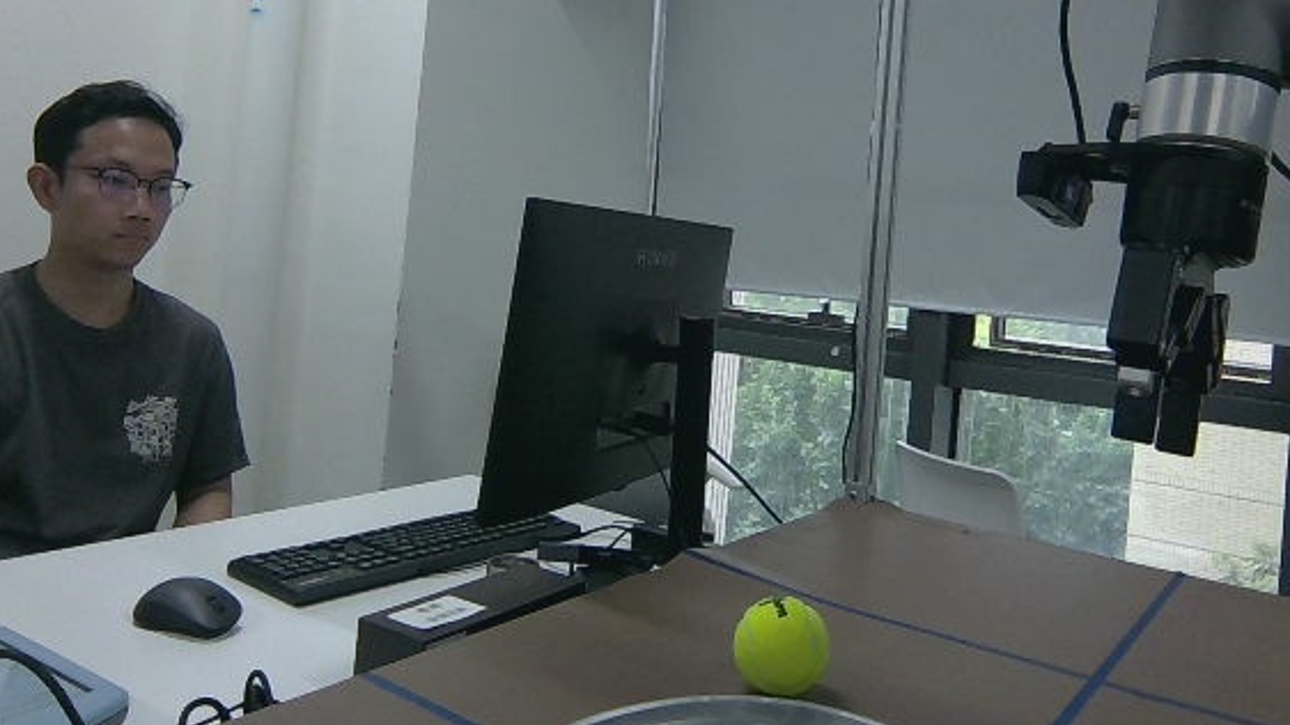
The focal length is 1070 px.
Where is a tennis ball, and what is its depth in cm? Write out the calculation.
Location: (781, 641)
Opposite edges: (733, 646), (827, 646)
Span in pixels = 827 - 733 = 94 px
Actual span ≈ 6.6 cm
Depth = focal length · actual span / span in pixels = 1070 · 6.6 / 94 = 75.1 cm
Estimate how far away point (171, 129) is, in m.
1.541
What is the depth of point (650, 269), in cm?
122.2
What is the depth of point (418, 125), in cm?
231.6
